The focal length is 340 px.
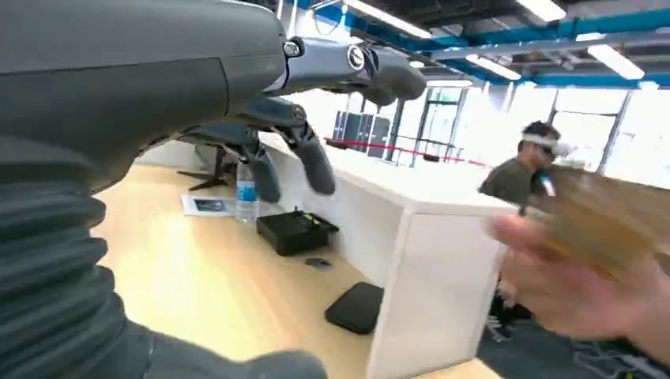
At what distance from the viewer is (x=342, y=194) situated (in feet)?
2.874

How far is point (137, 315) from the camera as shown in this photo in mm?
503

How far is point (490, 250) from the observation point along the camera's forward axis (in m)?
0.457

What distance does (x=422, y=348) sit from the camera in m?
0.451

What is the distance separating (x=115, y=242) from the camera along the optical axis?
0.750 meters
